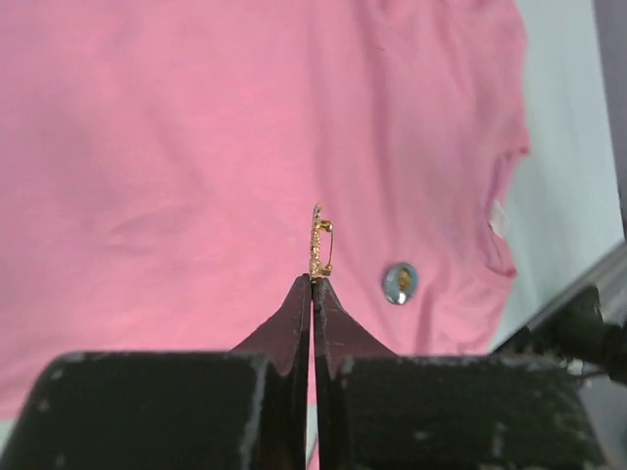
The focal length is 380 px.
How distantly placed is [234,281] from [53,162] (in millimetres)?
146

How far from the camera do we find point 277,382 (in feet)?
0.141

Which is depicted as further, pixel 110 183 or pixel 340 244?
pixel 340 244

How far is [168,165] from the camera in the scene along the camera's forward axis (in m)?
0.277

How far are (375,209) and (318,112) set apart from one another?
10.6 cm

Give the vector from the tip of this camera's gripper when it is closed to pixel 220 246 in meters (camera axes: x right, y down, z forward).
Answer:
(-0.073, -0.011, 0.148)

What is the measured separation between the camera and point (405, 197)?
39.1 cm

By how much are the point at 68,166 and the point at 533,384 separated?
0.285 m

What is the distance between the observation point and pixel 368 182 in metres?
0.367

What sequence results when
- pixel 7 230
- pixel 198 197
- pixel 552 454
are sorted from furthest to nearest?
1. pixel 198 197
2. pixel 7 230
3. pixel 552 454

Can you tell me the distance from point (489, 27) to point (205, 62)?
0.343 metres

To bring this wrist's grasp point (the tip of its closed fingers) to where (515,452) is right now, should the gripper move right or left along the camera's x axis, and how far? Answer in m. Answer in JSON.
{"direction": "right", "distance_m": 0.017}

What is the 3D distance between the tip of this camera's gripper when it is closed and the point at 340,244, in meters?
0.205

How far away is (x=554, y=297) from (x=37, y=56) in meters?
0.632

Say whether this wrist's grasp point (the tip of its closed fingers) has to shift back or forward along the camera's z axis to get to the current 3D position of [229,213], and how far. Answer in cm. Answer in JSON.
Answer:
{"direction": "forward", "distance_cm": 15.2}

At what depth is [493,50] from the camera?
44.6cm

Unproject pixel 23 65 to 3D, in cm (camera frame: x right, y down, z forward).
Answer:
(-18.1, -10.6, 23.3)

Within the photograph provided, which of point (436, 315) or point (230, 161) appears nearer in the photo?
point (230, 161)

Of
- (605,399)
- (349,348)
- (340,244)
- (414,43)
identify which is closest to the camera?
(349,348)

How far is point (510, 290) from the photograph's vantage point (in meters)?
0.475

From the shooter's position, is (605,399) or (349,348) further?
(605,399)

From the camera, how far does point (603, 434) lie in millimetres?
627

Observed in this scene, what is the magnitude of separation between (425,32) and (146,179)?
31.6cm

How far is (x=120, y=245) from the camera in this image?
26.3 centimetres

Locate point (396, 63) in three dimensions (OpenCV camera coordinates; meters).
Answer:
(0.079, -0.173, 0.377)

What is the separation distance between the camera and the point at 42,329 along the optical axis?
24.1 centimetres

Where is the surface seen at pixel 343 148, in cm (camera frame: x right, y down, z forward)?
(2.4, -8.2, 35.2)
